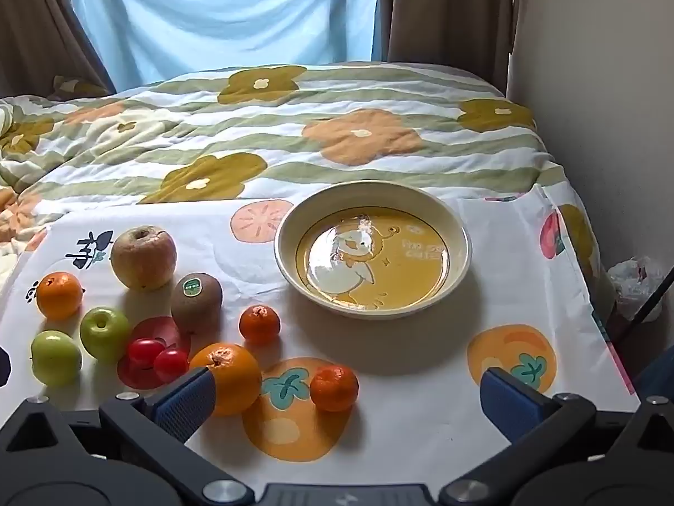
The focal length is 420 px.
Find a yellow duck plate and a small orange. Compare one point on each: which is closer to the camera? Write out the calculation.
Yellow duck plate: at (456, 243), depth: about 42.8 cm
Small orange: at (334, 387), depth: about 31.0 cm
Comparison: 31.0 < 42.8
Closer: small orange
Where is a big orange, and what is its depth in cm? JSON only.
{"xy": [228, 376], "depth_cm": 30.0}
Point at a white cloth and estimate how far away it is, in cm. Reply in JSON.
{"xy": [395, 432], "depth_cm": 31.3}
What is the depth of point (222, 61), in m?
1.53
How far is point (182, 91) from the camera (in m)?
1.23
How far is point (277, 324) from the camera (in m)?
0.37
